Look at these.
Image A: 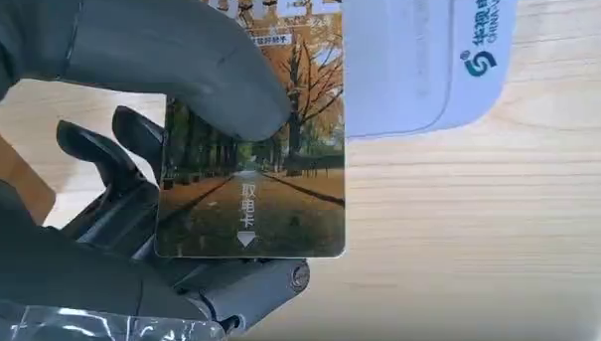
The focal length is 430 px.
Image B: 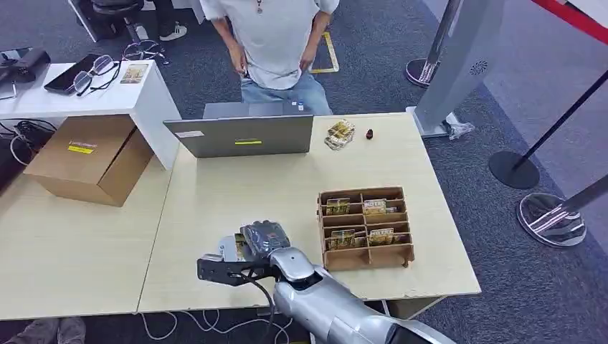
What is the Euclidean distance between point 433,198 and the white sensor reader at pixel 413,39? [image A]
around 12.3 centimeters
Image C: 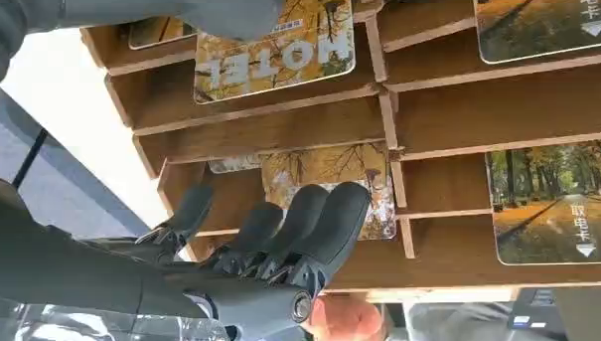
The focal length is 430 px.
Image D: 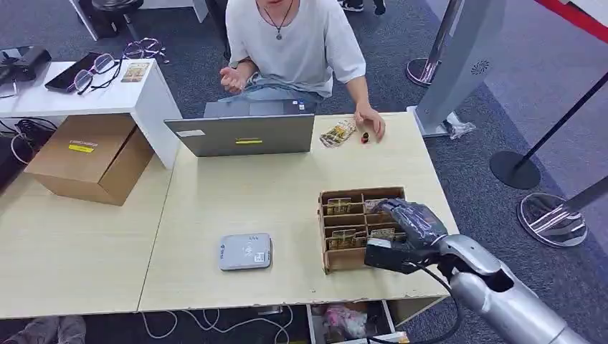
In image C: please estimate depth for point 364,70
around 15.0 centimeters
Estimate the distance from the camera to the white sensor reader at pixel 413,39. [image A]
around 14.6 centimeters
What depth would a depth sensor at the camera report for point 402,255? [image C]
around 18.4 centimeters
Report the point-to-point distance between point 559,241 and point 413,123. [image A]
around 16.1 centimeters
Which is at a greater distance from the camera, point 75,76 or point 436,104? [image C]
point 75,76
